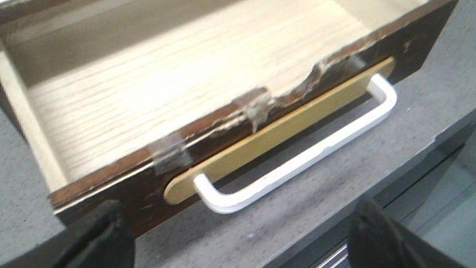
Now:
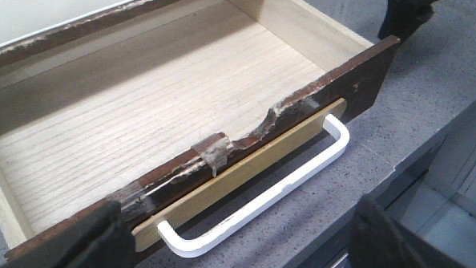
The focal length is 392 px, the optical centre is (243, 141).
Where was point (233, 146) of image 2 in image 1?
[275, 102]
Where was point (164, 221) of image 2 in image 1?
[202, 174]
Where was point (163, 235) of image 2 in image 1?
[199, 189]
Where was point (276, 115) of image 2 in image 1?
[322, 71]
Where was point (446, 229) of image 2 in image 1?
[474, 207]
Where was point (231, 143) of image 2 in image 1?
[273, 99]
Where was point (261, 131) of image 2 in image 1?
[304, 89]
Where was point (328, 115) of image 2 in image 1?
[375, 76]
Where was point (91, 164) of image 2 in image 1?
[128, 115]
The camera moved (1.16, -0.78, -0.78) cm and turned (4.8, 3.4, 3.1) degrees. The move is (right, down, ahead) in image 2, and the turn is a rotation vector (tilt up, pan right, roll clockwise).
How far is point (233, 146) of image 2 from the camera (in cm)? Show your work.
Same point in image 1: (275, 102)
Lens distortion: small
With the camera's turn undone = (275, 102) rotated by (-4.8, -3.4, -3.1) degrees = (250, 134)
Parallax in x = 250 − 233 = 17 px
Pixels from centre = 250 − 243 = 7 px
Depth = (focal length × move right − pixels from centre × move ahead) ÷ parallax = (392 × 1.16 − 7 × (-0.78)) ÷ 17 = (454.72 − (-5.46)) ÷ 17 = 460.18 ÷ 17 = 27.1 cm
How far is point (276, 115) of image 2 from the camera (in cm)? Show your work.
Same point in image 1: (322, 71)
Lens distortion: small
With the camera's turn undone = (322, 71) rotated by (-4.8, -3.4, -3.1) degrees = (294, 102)
Parallax in x = 294 − 276 = 18 px
Pixels from centre = 294 − 243 = 51 px
Depth = (focal length × move right − pixels from centre × move ahead) ÷ parallax = (392 × 1.16 − 51 × (-0.78)) ÷ 18 = (454.72 − (-39.78)) ÷ 18 = 494.5 ÷ 18 = 27.5 cm
